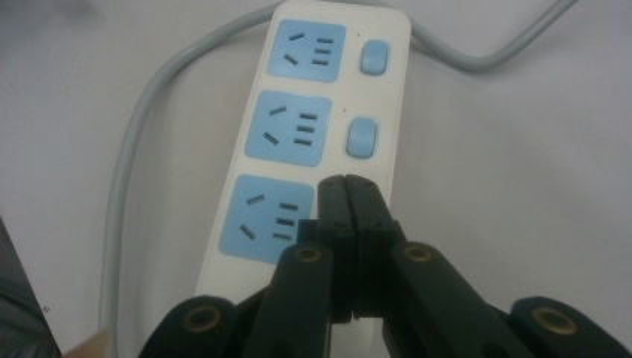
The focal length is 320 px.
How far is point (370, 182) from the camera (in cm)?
10.7
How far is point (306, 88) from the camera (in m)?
0.150
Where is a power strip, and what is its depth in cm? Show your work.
Location: (319, 130)
Edges: (238, 135), (390, 178)
Span in pixels = sqrt((390 - 238)^2 + (178 - 135)^2) = 158 px
True span ≈ 6.9 cm
Depth = focal length * true span / span in pixels = 320 * 6.9 / 158 = 14.0 cm
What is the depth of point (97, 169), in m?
0.176
